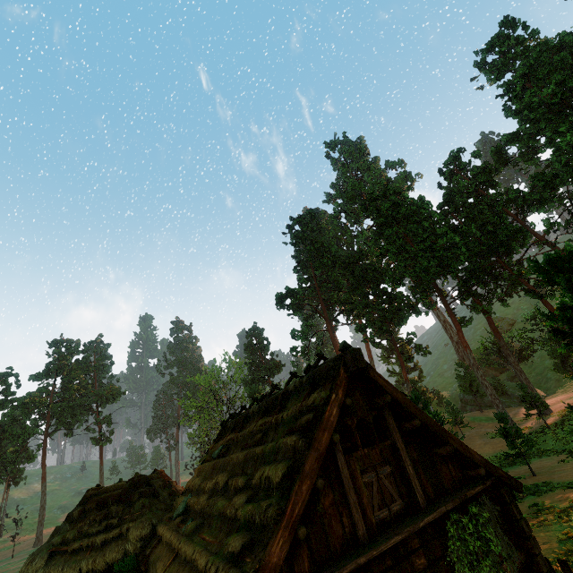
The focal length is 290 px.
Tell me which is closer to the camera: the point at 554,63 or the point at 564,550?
the point at 564,550

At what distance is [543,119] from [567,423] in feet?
91.7

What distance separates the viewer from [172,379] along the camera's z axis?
240 ft

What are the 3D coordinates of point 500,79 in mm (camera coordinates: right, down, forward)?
(28881, -28033, 38750)

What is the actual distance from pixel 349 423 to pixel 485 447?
26.3m

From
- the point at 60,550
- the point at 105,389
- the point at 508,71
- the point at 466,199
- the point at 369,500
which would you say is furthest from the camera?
the point at 105,389

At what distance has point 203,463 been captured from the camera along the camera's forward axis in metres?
15.2

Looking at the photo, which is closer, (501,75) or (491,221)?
(491,221)

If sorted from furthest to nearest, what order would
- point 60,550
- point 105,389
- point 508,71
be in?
point 105,389, point 508,71, point 60,550

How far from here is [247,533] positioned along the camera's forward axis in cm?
597

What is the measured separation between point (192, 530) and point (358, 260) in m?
35.3

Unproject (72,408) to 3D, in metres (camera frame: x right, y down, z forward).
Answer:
(-42.75, 24.37, 57.12)

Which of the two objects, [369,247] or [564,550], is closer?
[564,550]

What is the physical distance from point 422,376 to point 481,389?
628 inches

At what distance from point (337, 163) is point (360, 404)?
69372 millimetres

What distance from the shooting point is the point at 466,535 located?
695 centimetres

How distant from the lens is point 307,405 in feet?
24.9

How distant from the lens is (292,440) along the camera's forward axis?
6938 mm

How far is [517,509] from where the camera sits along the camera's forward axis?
7.85m

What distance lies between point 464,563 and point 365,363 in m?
4.84

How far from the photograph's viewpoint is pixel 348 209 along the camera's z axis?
181 ft

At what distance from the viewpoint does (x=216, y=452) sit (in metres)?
13.0

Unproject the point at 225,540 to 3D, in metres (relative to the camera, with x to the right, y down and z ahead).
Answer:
(-1.47, 6.07, 6.85)
